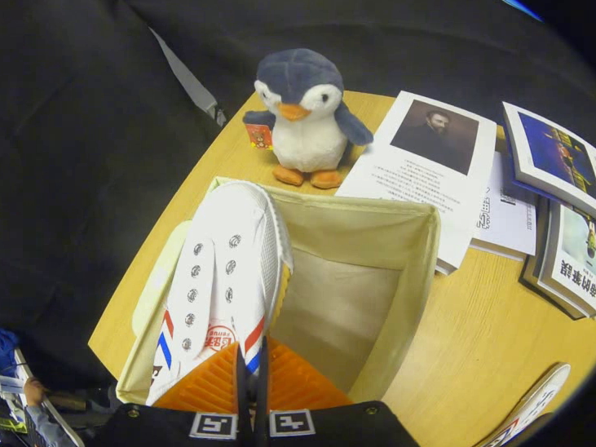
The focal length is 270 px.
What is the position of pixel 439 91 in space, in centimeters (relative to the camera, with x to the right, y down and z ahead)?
(32.4, -32.7, 45.6)

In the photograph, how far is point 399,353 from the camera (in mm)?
151

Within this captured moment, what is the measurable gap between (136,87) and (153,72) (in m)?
0.086

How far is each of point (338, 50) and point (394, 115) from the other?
285 mm

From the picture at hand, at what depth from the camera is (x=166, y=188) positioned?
2.827 ft

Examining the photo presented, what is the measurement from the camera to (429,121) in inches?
13.27

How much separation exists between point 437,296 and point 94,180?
0.861m

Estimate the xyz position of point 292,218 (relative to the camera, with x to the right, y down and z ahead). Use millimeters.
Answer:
(-5, -6, 249)

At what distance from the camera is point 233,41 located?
1.761 ft

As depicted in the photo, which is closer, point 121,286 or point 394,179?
point 394,179

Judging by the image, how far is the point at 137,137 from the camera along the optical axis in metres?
0.682

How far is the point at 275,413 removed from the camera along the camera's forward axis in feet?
0.210

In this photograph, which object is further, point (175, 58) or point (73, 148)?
point (175, 58)

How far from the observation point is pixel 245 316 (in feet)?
0.406

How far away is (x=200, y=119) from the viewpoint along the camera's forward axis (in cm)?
86.9

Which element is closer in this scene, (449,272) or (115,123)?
(449,272)

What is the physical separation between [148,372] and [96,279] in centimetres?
72.6
